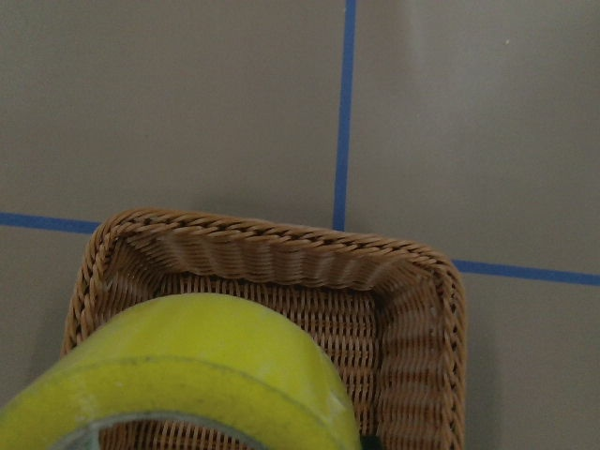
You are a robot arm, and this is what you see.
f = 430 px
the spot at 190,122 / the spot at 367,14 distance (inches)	7.8
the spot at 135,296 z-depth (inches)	11.9
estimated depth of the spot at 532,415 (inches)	13.9
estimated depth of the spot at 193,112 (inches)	14.6
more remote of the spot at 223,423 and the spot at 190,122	spot at 190,122
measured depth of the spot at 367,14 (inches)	16.2
